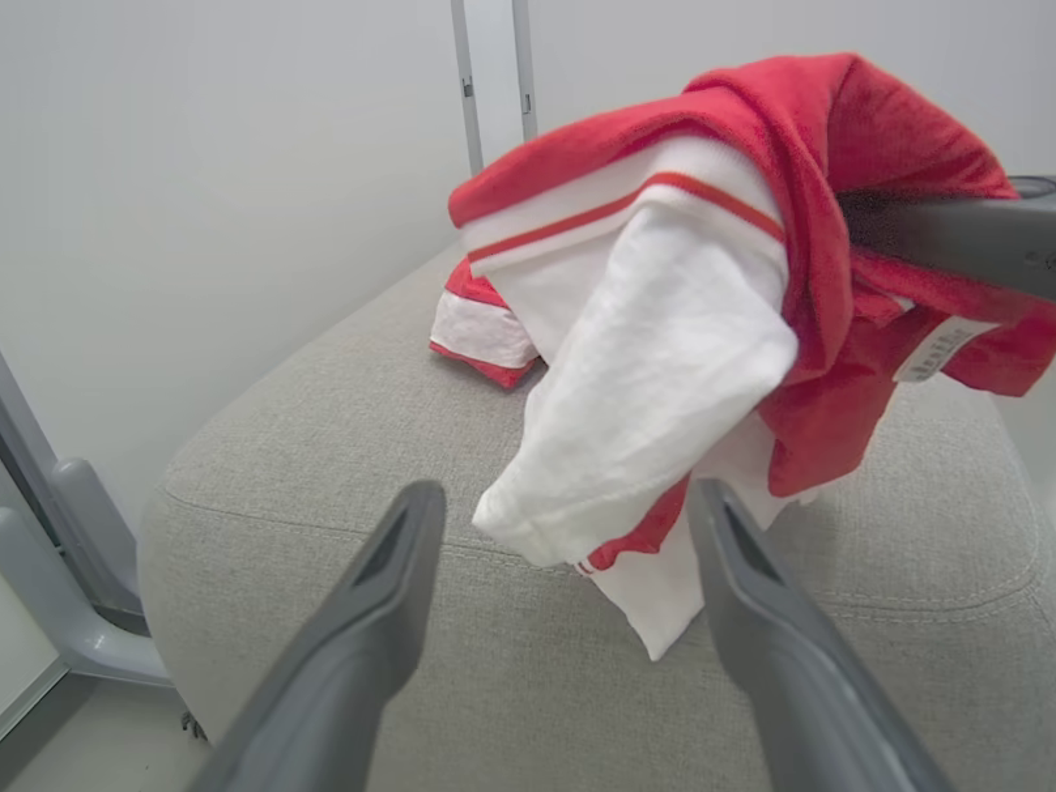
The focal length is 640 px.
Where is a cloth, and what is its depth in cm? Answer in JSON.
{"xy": [732, 335], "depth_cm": 15.6}
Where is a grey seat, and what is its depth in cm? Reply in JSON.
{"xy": [569, 749], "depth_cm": 32.7}
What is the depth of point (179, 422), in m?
0.728
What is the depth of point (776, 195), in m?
0.155
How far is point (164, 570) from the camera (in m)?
0.383
